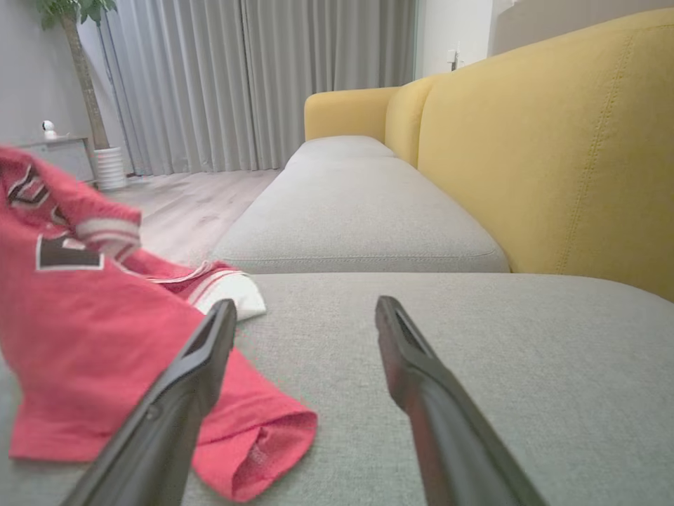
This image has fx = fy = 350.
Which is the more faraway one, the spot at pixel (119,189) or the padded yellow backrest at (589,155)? The spot at pixel (119,189)
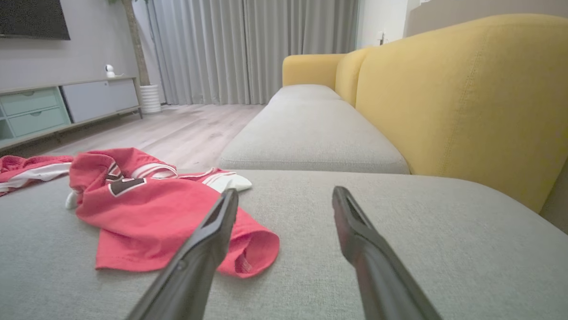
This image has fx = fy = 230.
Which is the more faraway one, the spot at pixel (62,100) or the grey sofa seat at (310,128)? The spot at pixel (62,100)
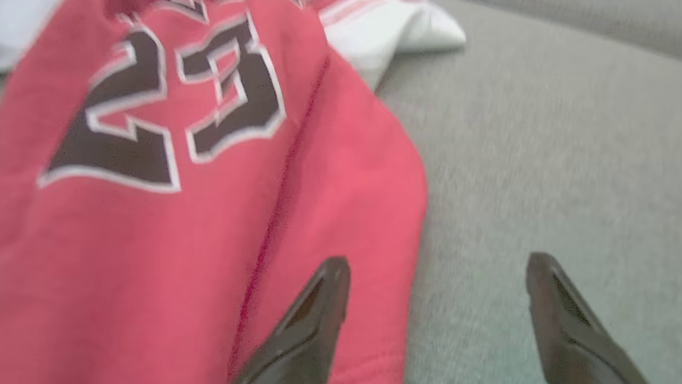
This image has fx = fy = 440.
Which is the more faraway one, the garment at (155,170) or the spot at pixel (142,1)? The spot at pixel (142,1)
